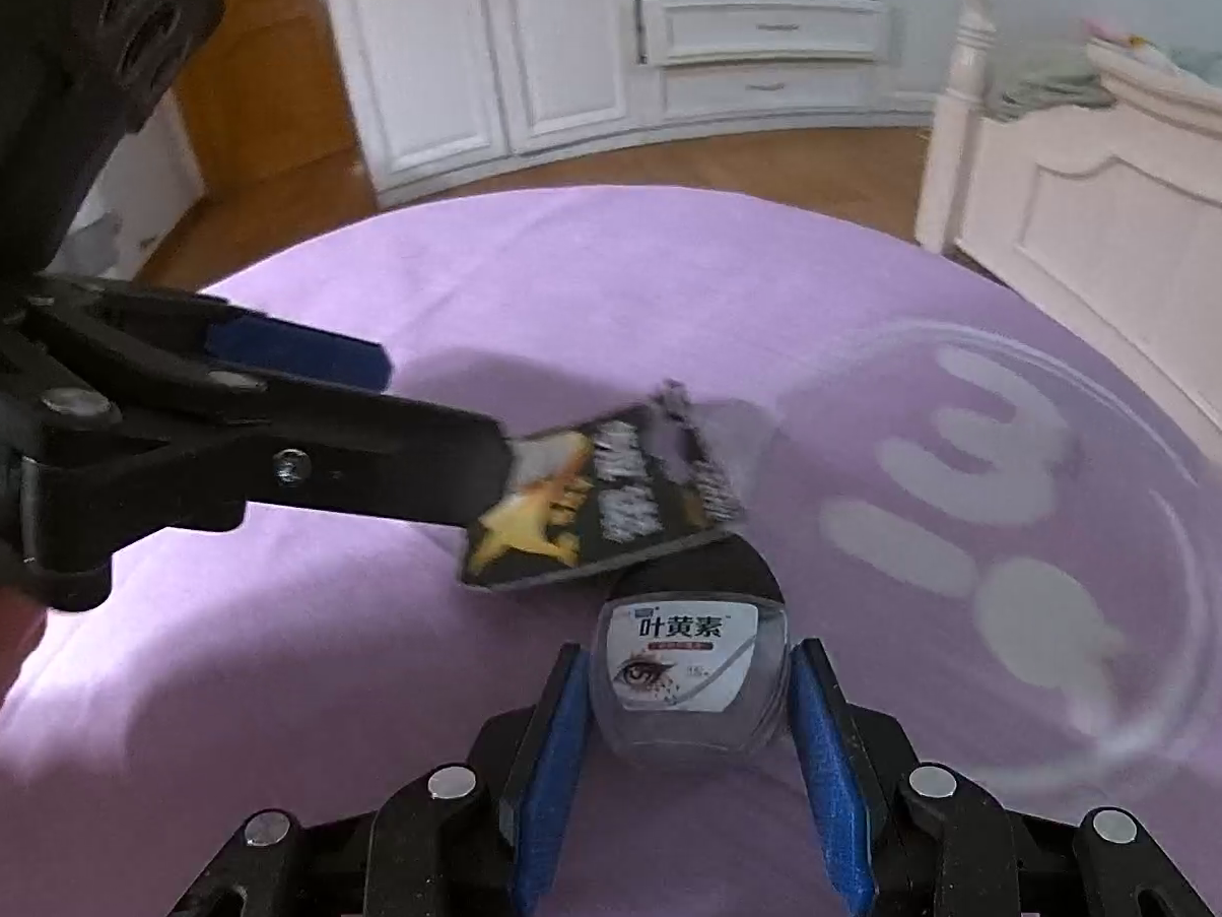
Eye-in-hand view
Looking at the small bottle at pixel (691, 643), how wide is it?
a: 1.7 centimetres
b: 3.8 centimetres
b
What's the distance from my viewpoint to the small bottle at pixel (691, 643)?
a: 19.8 centimetres
b: 11.8 centimetres
c: 33.4 centimetres
b
